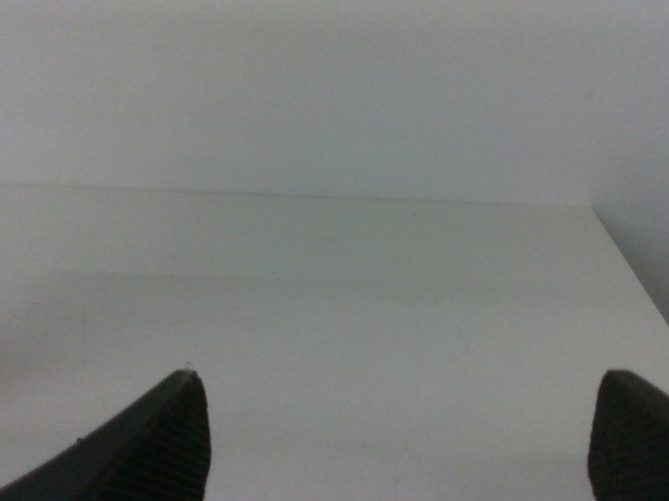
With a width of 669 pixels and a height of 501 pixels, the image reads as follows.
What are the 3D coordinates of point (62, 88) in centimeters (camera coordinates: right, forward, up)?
(-25.6, 61.3, 15.3)

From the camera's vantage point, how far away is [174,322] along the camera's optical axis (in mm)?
444

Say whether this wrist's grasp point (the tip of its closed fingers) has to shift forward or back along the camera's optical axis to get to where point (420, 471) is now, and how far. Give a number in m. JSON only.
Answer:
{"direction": "forward", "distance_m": 0.216}

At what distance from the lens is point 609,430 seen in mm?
109

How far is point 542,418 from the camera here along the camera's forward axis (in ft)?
1.214

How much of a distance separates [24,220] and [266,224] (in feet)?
0.670

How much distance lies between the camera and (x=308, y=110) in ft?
1.995

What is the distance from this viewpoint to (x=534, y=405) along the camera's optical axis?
1.245 ft

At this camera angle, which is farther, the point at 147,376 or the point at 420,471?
the point at 147,376

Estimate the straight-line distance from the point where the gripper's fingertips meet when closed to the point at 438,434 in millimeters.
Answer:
254

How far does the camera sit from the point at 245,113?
2.006 ft

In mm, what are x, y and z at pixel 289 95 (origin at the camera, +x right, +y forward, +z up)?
(-43, 602, 147)

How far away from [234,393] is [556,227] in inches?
14.03

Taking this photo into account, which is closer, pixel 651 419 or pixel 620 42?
pixel 651 419

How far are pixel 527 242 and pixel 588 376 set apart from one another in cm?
18.0

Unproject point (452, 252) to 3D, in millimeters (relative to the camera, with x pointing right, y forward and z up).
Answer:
(102, 541, -2)

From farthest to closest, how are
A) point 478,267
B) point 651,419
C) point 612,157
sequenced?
point 612,157 > point 478,267 > point 651,419

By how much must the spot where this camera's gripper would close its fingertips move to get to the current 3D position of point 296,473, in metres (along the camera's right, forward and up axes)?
(-0.033, 0.212, -0.085)

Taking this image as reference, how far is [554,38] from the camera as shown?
561 mm

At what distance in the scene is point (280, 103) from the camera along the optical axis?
1.988ft

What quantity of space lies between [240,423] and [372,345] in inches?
4.20

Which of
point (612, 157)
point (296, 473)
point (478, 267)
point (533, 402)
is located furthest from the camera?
point (612, 157)

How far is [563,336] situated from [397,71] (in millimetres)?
288

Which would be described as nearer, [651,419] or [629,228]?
[651,419]

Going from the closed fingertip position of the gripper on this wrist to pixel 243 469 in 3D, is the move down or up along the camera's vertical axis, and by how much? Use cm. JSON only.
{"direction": "down", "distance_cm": 8.3}

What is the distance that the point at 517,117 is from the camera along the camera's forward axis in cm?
60.0

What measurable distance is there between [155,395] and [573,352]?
14.91 inches
